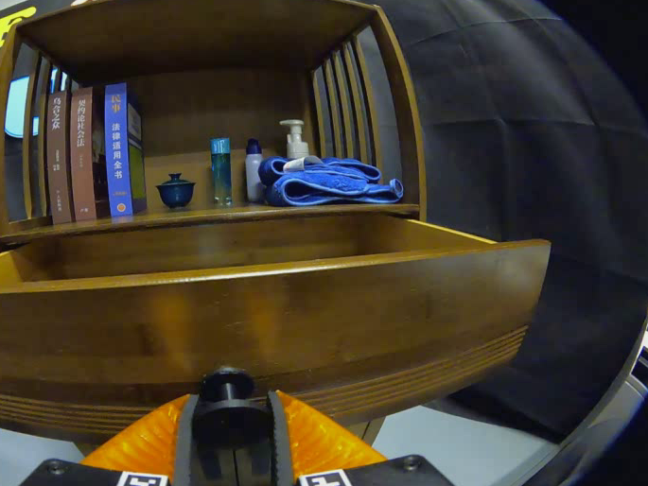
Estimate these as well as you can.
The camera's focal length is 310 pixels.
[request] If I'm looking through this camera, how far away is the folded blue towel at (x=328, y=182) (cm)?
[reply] Its depth is about 38.8 centimetres.
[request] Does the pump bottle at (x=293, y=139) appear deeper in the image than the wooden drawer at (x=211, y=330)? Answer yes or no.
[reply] yes
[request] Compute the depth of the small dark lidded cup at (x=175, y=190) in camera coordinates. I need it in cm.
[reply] 48.5 centimetres, roughly.
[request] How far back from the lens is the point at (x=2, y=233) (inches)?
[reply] I'd estimate 8.2 inches.
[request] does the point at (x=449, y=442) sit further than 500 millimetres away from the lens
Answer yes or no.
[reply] yes
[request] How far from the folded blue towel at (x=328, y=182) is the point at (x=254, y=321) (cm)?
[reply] Close to 28.7 centimetres.
